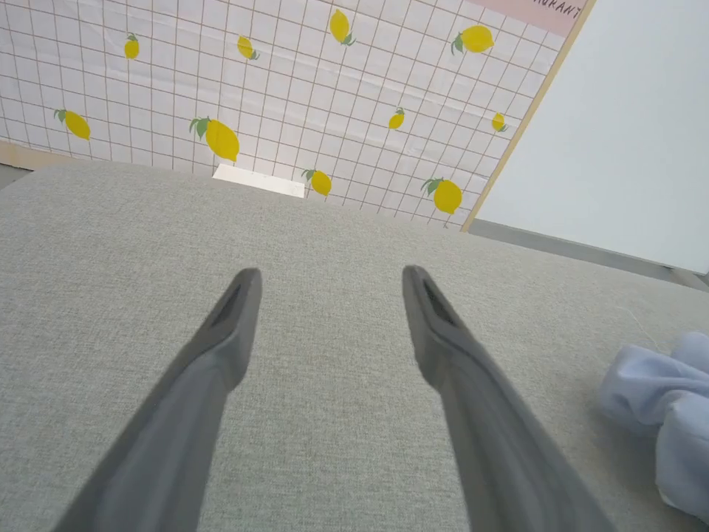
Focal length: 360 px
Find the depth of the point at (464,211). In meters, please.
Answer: 0.940 m
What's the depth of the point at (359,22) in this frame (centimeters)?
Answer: 66.8 cm
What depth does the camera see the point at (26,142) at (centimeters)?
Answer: 72.5 cm
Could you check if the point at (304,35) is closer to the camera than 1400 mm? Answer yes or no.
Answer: yes
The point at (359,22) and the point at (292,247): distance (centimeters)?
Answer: 57.2 cm
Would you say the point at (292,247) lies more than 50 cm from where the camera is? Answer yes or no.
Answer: no
